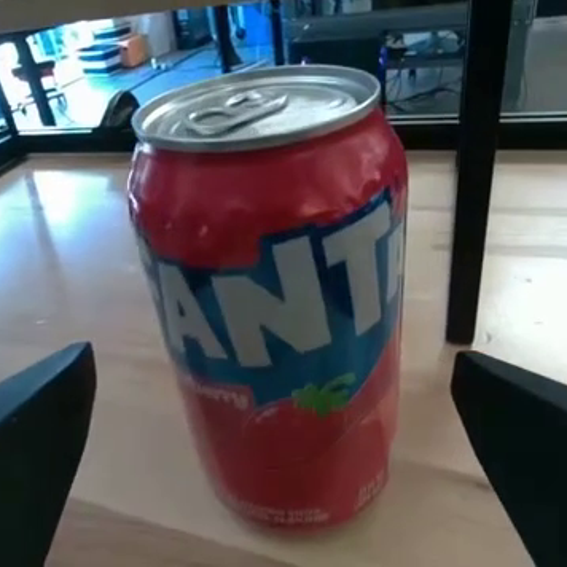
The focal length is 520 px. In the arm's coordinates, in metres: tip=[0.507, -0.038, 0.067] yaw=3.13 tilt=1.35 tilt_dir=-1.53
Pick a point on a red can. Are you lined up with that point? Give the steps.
Red can: pixel (273, 297)
Where the gripper would land if it went straight down: (322, 558)
Offset right in the picture ≈ 0.000 m
Offset up in the picture ≈ 0.008 m
Picture right, in the arm's axes = (cos(yaw), sin(yaw)) = (cos(3.13), sin(3.13)) = (-1.000, 0.012)
Picture up, in the arm's axes = (-sin(yaw), cos(yaw)) = (-0.012, -1.000)
Move = offset right · picture right + offset up · picture up = 0.000 · (-1.000, 0.012) + 0.008 · (-0.012, -1.000) = (0.000, -0.008) m
Goal = tip + move = (0.507, -0.038) + (0.000, -0.008) = (0.507, -0.046) m
Length of the move = √(0.000² + (-0.008)²) = 0.008 m
Lined up (within 0.02 m)? 0.008 < 0.02, so yes
